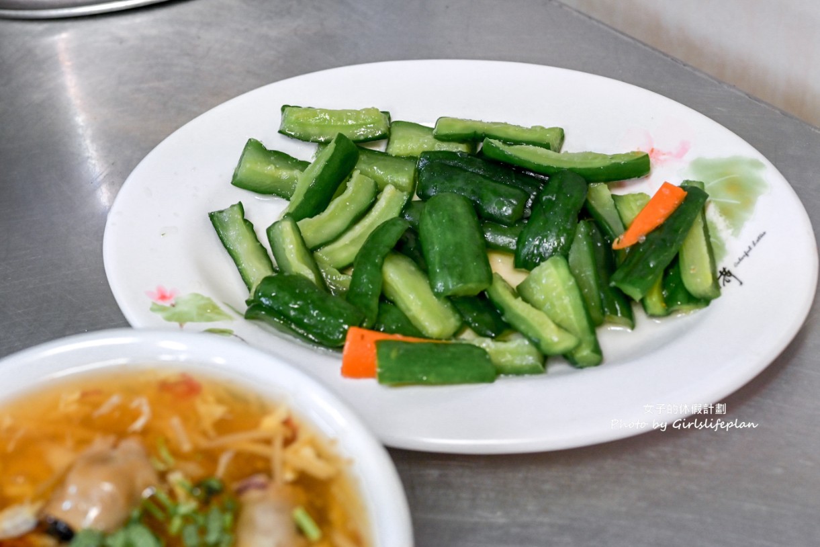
Based on the photo, the length of the dark green cucumber skin near (581, 168) is estimated at 6.4 cm.
A grasp on the orange carrot slice near (366, 351) requires a jaw opening of about 1.8 cm.
The 3D distance between the orange carrot slice near (366, 351) and the dark green cucumber skin near (581, 168) comes to 12.3 cm.
From the lens, the orange carrot slice near (366, 351) is about 40.2 cm away.
